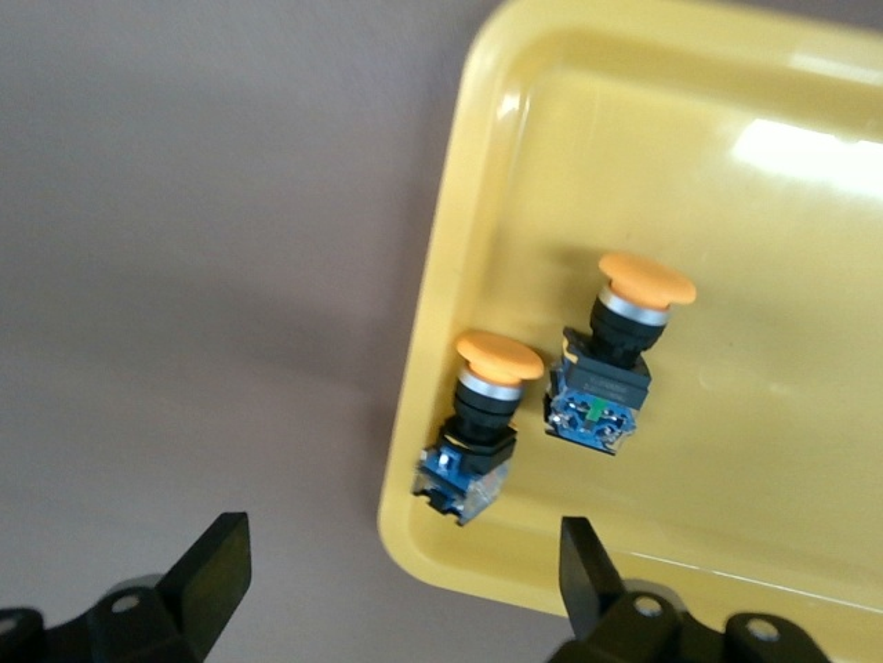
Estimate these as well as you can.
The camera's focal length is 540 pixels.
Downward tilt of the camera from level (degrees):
70°
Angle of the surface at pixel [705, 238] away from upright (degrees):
89°
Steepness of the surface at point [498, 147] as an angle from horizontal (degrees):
70°
